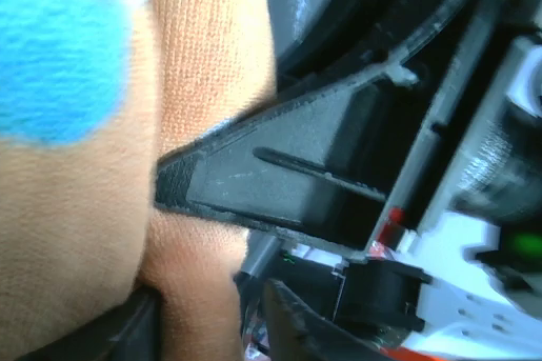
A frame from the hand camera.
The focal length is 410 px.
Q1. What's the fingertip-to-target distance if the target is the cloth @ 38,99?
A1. The cloth @ 38,99 is 90 mm away.

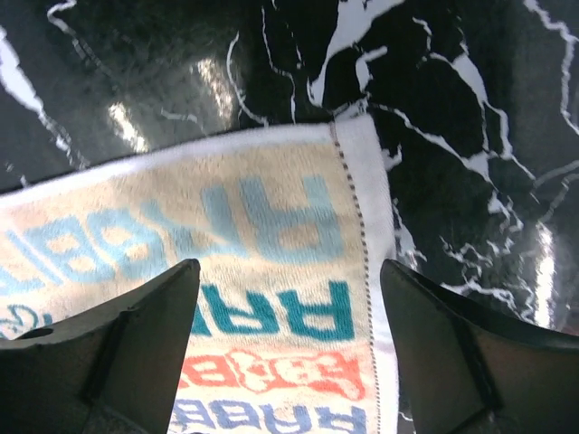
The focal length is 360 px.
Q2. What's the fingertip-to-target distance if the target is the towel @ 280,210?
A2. The towel @ 280,210 is 24 mm away.

